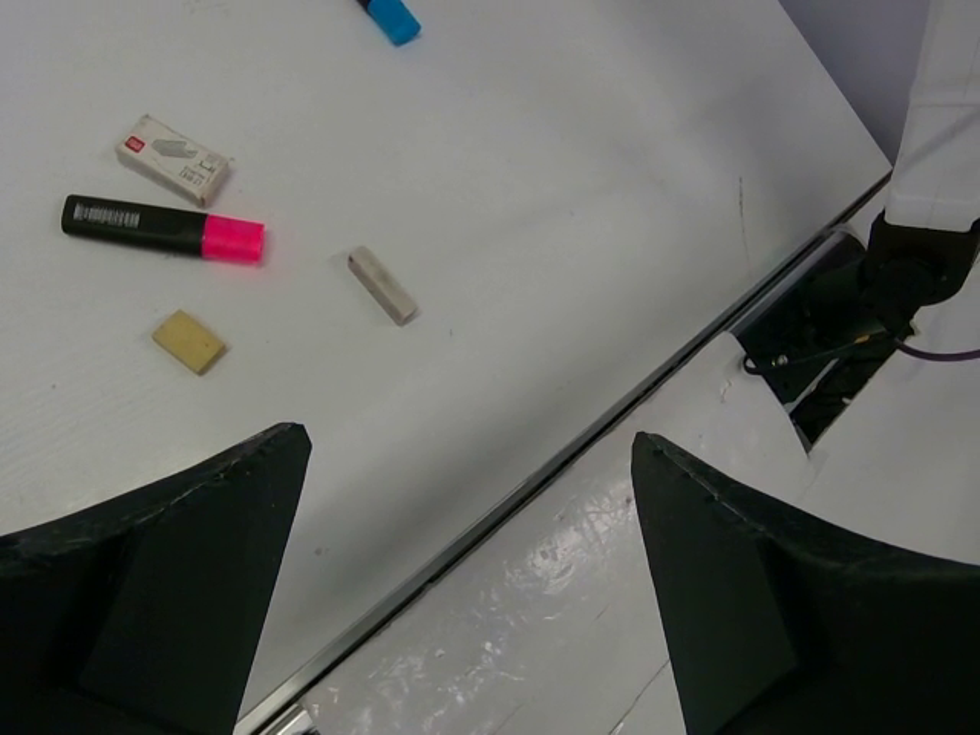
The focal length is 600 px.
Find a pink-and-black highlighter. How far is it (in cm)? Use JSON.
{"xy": [163, 230], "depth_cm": 34.1}
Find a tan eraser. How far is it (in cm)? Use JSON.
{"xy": [189, 343], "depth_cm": 33.6}
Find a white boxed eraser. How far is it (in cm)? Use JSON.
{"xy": [176, 160], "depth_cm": 35.3}
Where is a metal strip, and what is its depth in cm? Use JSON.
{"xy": [613, 412], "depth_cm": 44.3}
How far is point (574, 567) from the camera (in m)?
0.40
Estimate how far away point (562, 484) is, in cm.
40.7
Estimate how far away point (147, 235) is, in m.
0.34
